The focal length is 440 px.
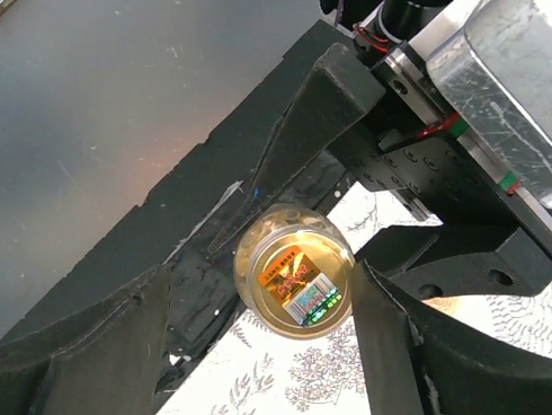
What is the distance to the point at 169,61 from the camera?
0.44 meters

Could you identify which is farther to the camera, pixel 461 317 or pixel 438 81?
pixel 461 317

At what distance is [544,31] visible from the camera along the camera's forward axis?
7.6 centimetres

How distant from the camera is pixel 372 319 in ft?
0.40

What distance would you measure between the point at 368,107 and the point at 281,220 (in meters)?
0.06

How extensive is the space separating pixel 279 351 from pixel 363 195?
0.15m

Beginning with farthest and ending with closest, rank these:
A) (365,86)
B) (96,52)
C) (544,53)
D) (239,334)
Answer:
(96,52)
(239,334)
(365,86)
(544,53)

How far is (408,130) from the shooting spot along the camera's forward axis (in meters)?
0.16

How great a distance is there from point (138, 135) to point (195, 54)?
0.10 m

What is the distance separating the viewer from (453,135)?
0.446ft

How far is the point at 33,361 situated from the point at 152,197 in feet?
1.07

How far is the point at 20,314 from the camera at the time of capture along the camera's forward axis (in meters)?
0.35

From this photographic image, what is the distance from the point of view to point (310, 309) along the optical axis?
0.15 metres

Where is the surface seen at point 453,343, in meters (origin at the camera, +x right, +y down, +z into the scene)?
(0.034, 0.026, 0.084)

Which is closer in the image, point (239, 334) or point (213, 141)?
point (239, 334)

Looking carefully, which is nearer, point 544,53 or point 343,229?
point 544,53

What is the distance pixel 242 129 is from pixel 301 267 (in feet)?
0.92

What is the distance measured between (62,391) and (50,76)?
435 millimetres

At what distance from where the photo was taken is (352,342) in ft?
1.14

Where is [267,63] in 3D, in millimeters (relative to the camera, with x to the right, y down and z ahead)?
(-9, -142, 441)

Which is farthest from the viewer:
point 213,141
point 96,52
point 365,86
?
point 96,52

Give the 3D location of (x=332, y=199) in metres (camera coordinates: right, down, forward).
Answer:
(0.050, -0.007, 0.392)

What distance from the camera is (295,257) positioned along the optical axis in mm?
151
